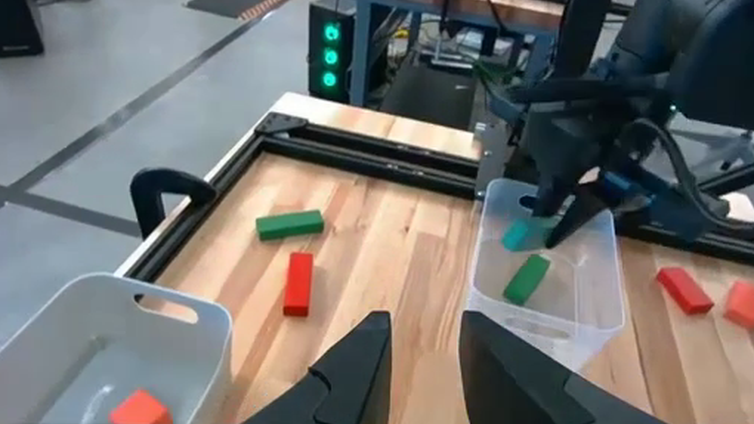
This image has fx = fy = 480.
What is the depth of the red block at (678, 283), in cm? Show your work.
Real size ≈ 6.5 cm
Opposite edges: (664, 267), (703, 312)
Size in the image = √((703 - 664)² + (312 - 267)²) = 60 px
Depth = focal length · real size / size in the image = 480 · 6.5 / 60 = 52.0 cm
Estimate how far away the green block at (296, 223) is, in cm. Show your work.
Real size ≈ 7.4 cm
Opposite edges: (258, 229), (322, 220)
Size in the image = √((322 - 258)² + (229 - 220)²) = 65 px
Depth = focal length · real size / size in the image = 480 · 7.4 / 65 = 54.6 cm
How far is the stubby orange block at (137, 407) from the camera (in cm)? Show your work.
Real size ≈ 3.6 cm
Opposite edges: (116, 407), (166, 407)
Size in the image = 166 - 116 = 50 px
Depth = focal length · real size / size in the image = 480 · 3.6 / 50 = 34.6 cm
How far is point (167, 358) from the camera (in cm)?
41.3
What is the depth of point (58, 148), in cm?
210.6
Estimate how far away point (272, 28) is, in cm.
339.4
